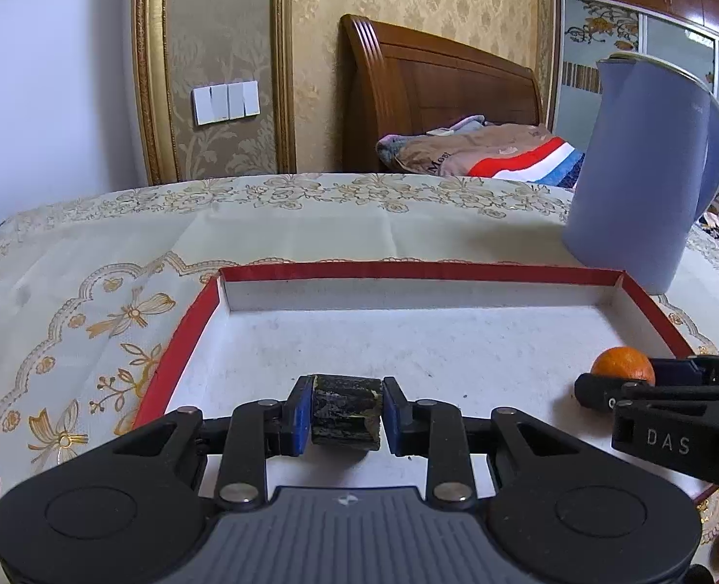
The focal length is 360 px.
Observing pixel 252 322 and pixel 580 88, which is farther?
pixel 580 88

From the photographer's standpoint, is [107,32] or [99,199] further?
[107,32]

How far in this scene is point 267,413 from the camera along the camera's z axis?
9.8cm

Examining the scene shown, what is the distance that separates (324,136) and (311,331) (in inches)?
38.55

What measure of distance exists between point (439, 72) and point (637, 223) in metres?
1.248

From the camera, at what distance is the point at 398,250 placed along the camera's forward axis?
331 millimetres

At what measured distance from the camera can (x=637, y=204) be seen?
0.268m

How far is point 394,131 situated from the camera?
1.080 m

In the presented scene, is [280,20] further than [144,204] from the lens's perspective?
Yes

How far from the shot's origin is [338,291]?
9.55 inches

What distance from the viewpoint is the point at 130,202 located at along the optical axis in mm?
445

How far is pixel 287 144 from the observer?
0.934 meters

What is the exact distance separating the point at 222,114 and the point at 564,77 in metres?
3.425

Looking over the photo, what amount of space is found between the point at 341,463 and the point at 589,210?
1.107 feet

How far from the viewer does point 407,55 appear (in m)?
1.086

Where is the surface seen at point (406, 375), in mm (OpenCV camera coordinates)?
(27, 48, 205)

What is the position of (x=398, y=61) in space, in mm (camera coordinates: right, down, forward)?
(138, -782, 1057)

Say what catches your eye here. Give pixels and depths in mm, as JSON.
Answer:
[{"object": "dark chunk", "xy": [344, 407], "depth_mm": 140}]
